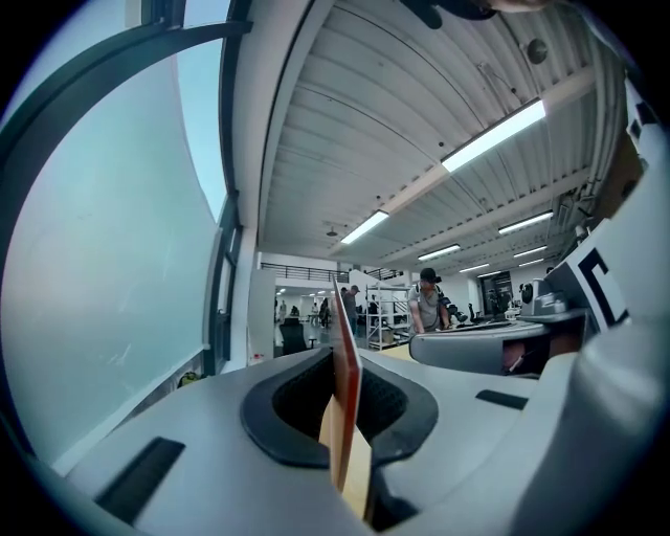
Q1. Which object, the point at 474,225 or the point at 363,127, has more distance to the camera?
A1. the point at 474,225

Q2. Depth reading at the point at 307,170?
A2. 1.76 m

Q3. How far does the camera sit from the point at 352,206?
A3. 2.51 m

